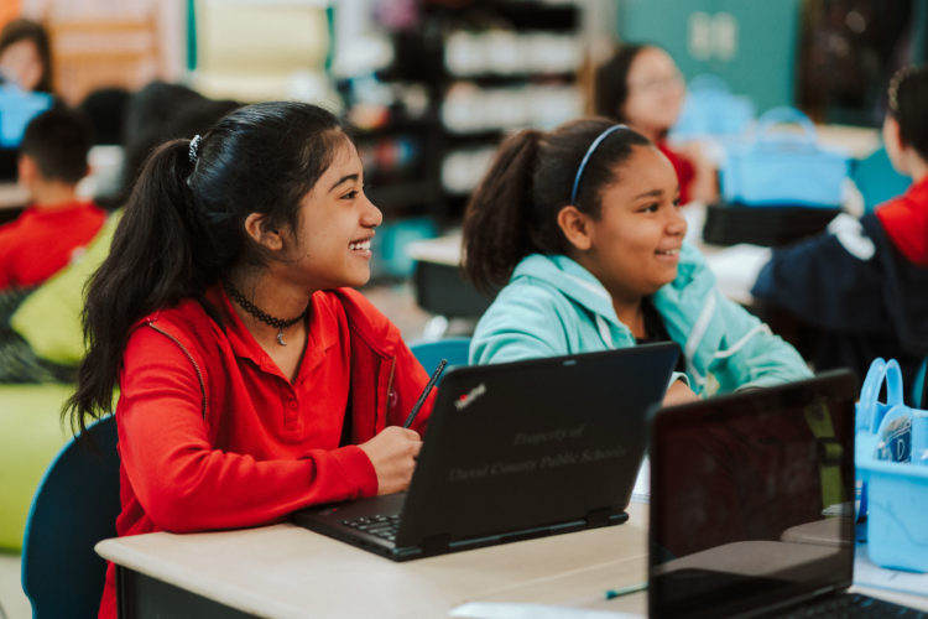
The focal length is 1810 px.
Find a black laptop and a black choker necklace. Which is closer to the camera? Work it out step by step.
Black laptop: pixel (516, 454), depth ~ 175.3 cm
Black choker necklace: pixel (264, 315), depth ~ 205.1 cm
Depths: 175.3 < 205.1
Closer to the camera: black laptop
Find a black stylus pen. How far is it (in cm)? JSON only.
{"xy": [426, 393], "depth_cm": 197.6}
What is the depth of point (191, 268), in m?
1.99
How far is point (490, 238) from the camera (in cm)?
240.0
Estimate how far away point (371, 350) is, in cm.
212.5
